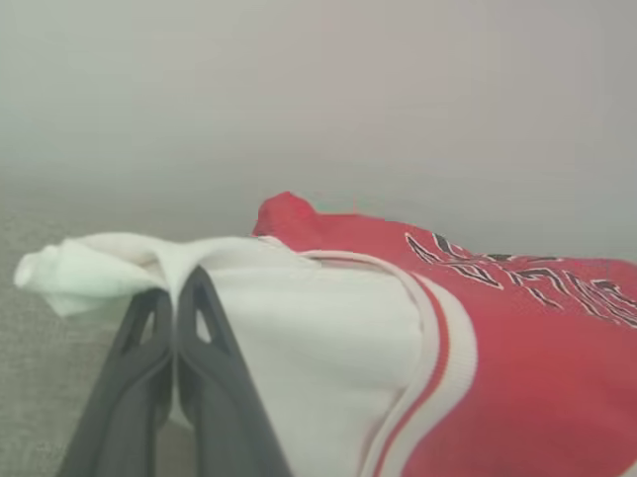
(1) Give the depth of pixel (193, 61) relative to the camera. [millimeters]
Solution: ~324 millimeters
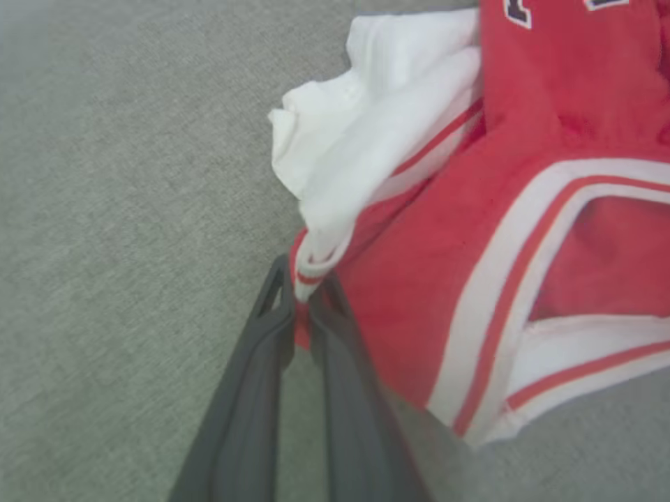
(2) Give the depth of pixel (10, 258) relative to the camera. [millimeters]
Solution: ~123 millimeters
